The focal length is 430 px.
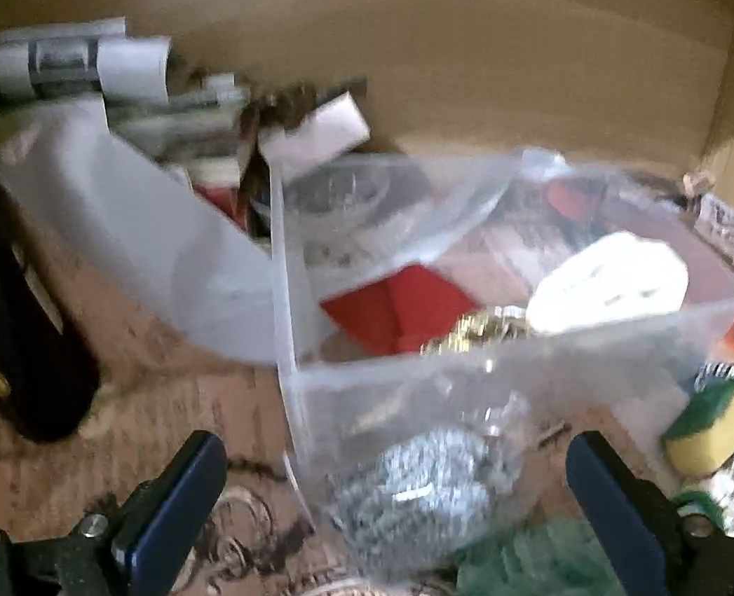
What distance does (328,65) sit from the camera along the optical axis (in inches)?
12.20

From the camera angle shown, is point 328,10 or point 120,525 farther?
point 328,10

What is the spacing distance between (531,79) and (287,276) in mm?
314

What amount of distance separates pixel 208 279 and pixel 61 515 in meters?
0.162

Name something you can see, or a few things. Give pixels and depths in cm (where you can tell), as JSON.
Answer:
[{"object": "yellow-green sponge", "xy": [711, 423], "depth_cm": 15.3}, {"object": "green fluffy cloth", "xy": [537, 591], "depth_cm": 9.6}, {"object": "clear plastic bin", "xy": [537, 347]}, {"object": "white sheet", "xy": [151, 240], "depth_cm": 21.7}, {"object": "red cloth", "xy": [397, 305], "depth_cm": 24.6}, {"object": "white rolled cloth", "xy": [607, 282], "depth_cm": 21.7}]

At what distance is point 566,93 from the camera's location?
0.346 metres

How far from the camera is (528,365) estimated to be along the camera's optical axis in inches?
5.93

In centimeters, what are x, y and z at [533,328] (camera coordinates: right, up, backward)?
(9.1, -1.6, -22.4)

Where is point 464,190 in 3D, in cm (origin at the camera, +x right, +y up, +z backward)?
(6.8, 7.7, -29.4)

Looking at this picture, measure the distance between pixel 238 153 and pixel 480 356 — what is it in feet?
0.632

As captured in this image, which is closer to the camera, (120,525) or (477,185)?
(120,525)

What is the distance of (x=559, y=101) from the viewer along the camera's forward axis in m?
0.352

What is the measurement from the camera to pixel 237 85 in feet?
0.875

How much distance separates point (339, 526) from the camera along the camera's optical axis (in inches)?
5.46

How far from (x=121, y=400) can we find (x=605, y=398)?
263 millimetres

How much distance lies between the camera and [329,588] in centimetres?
14.1

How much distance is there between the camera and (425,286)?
0.256 metres

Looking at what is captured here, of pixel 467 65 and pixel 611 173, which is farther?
pixel 467 65
